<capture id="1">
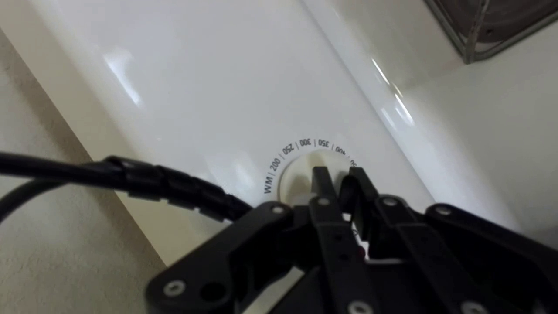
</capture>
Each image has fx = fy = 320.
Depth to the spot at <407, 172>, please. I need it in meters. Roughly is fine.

0.22 m.

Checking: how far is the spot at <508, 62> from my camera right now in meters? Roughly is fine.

0.28 m.

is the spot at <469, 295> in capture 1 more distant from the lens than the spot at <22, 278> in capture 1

No.

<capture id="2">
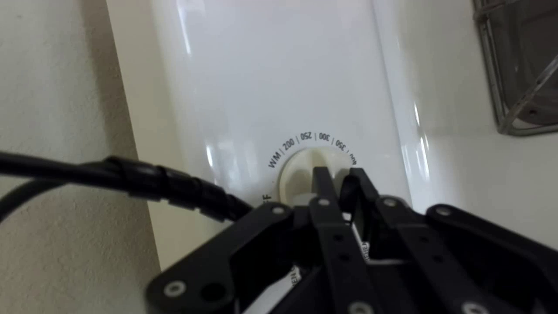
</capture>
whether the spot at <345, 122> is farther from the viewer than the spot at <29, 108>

No.

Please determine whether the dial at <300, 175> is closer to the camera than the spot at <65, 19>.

Yes.

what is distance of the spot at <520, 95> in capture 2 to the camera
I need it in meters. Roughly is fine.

0.28 m.

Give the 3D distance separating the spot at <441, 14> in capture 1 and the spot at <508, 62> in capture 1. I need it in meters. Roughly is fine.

0.07 m.

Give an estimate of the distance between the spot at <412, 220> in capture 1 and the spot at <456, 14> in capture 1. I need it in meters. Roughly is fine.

0.25 m.

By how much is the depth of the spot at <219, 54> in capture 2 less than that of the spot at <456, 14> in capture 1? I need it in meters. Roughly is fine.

0.11 m.

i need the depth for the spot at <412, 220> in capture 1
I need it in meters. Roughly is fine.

0.12 m.

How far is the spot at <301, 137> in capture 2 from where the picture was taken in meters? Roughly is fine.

0.19 m.

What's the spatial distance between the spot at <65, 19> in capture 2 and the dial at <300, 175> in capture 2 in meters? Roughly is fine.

0.28 m.

